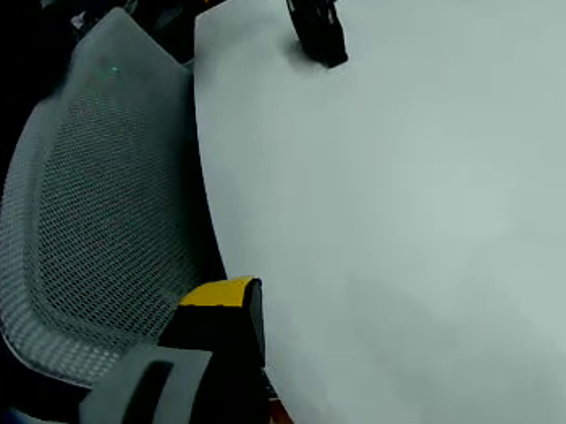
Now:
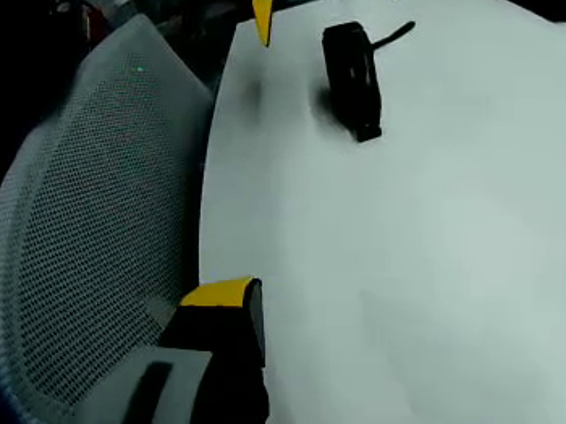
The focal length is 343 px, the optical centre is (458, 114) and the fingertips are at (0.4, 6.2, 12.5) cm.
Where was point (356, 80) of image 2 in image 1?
[321, 18]
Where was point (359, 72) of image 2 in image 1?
[323, 10]
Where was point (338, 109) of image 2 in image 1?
[307, 48]
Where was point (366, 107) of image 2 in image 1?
[331, 42]
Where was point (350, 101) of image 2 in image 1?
[317, 37]
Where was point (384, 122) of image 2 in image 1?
[349, 50]
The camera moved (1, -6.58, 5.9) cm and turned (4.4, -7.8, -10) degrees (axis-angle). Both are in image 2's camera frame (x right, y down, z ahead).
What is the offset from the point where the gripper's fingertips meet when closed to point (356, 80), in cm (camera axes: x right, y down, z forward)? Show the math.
In image 1: (321, 18)
Lens distortion: too large to triangulate
Depth by eye ≈ 30.9 cm
Right of the camera ≈ -9.6 cm
Down from the camera ≈ -3.2 cm
From the fingertips = (right, down, depth) - fingertips = (-9.6, -3.2, 30.9) - (0.4, 6.2, 12.5) = (-10.0, -9.4, 18.4) cm
Would the fingertips close on that exact spot? no
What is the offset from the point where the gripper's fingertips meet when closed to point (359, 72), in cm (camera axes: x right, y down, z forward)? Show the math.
In image 1: (323, 10)
Lens distortion: too large to triangulate
Depth by eye ≈ 30.8 cm
Right of the camera ≈ -9.2 cm
Down from the camera ≈ -4.0 cm
From the fingertips = (right, down, depth) - fingertips = (-9.2, -4.0, 30.8) - (0.4, 6.2, 12.5) = (-9.6, -10.2, 18.3) cm
Would the fingertips close on that exact spot? no
